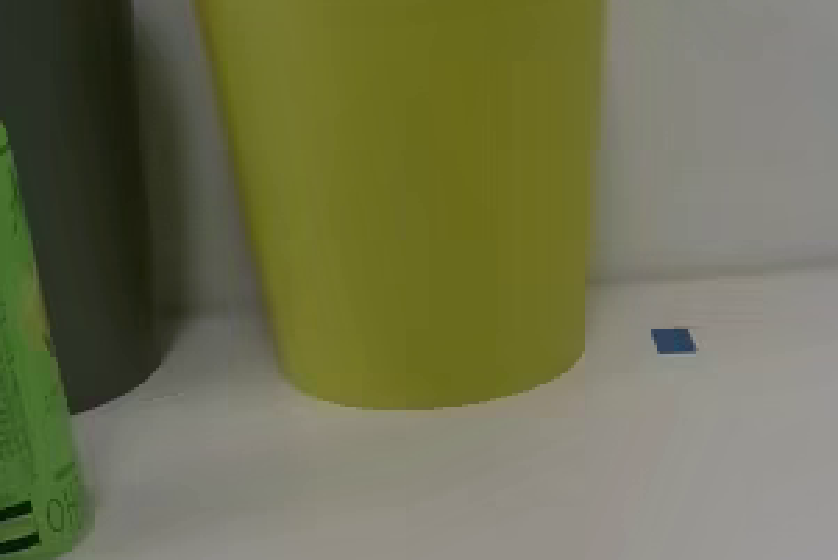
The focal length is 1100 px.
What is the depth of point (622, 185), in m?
0.635
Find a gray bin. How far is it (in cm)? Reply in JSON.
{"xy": [59, 171], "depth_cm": 49.9}
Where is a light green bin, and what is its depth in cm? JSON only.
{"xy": [413, 126], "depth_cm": 45.0}
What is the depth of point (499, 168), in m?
0.463
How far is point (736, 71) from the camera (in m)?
0.603
